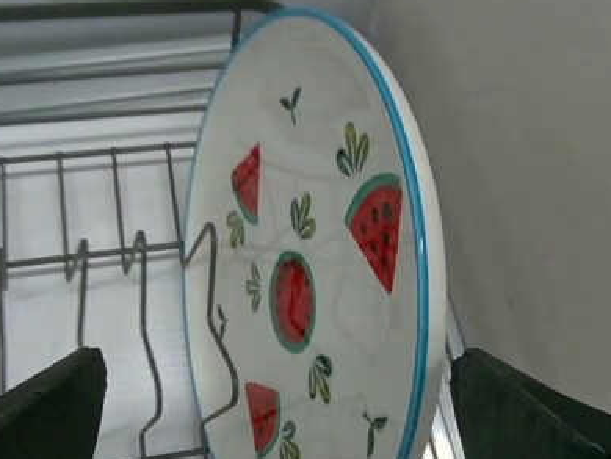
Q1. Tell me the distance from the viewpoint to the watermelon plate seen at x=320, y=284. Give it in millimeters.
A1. Around 224 mm.

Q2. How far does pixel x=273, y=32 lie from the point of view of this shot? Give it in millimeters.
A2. I'd estimate 230 mm.

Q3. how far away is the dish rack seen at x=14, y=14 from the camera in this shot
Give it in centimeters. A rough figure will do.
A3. It's 27 cm away.

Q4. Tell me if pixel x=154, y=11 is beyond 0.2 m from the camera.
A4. yes

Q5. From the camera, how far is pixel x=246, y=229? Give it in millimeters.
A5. Approximately 277 mm.

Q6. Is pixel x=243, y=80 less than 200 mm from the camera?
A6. no

